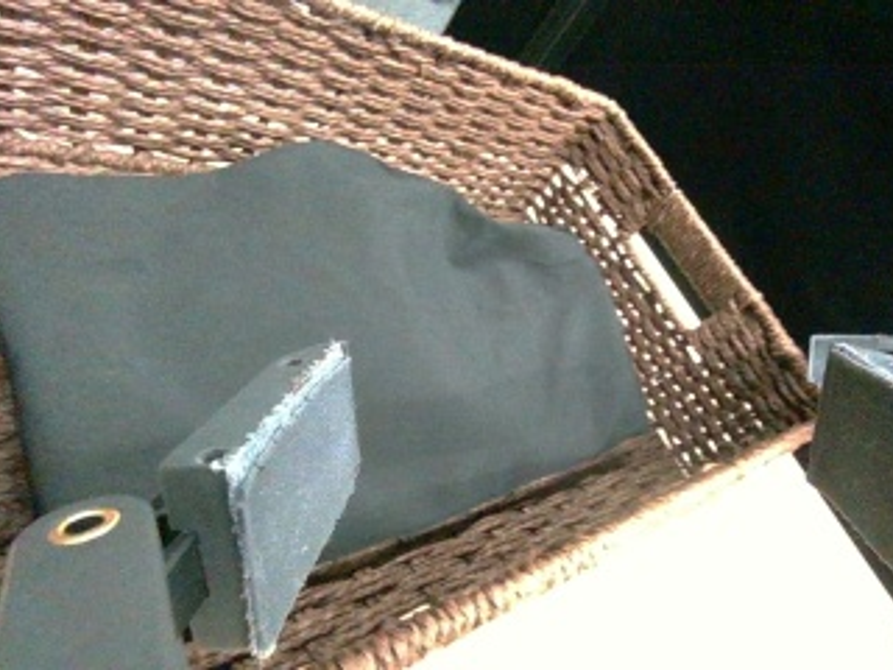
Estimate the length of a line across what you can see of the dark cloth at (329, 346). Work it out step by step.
Real size ≈ 27.8 cm
Edge pixels: (15, 381), (614, 316)
Apparent size = √((614 − 15)² + (381 − 316)²) = 603 px
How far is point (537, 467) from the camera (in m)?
0.305
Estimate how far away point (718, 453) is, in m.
0.385
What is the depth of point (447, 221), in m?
0.328
